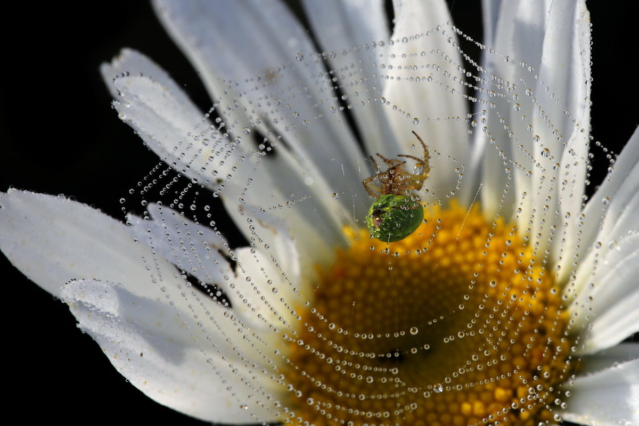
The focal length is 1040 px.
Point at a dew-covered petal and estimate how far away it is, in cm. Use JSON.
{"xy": [217, 150], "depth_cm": 5.6}
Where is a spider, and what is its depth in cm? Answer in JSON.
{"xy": [396, 197], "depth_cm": 5.3}
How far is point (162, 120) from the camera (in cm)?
5.4
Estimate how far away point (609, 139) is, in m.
0.053
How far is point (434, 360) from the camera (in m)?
0.051
